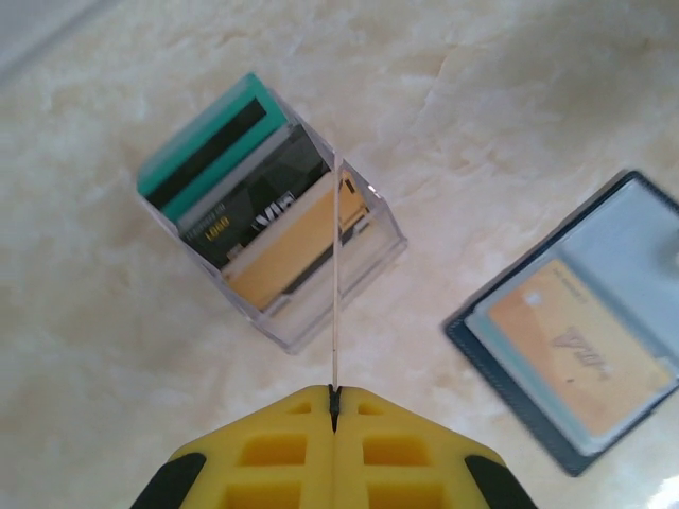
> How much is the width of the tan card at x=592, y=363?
Approximately 5.4cm
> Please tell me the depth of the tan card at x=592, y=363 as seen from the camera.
Approximately 22.9cm
